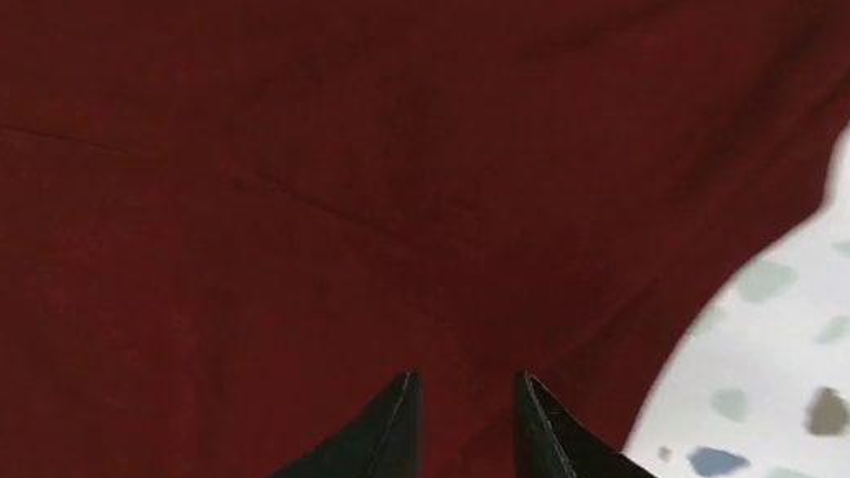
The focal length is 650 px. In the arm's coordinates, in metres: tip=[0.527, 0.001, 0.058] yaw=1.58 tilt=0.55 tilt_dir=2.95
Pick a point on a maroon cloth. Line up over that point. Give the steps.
Maroon cloth: pixel (269, 159)
Spot straight below the gripper: (452, 338)
Offset right in the picture ≈ -0.045 m
Offset up in the picture ≈ 0.048 m
Picture right, in the arm's axes = (cos(yaw), sin(yaw)) = (cos(1.58), sin(1.58)) = (-0.009, 1.000)
Picture up, in the arm's axes = (-sin(yaw), cos(yaw)) = (-1.000, -0.009)
Move = offset right · picture right + offset up · picture up = -0.045 · (-0.009, 1.000) + 0.048 · (-1.000, -0.009) = (-0.048, -0.045) m
New position = tip + move = (0.527, 0.001) + (-0.048, -0.045) = (0.479, -0.044) m
Length of the move = √((-0.048)² + (-0.045)²) = 0.066 m
Lined up already (within 0.02 m)? 0.066 ≥ 0.02, so no
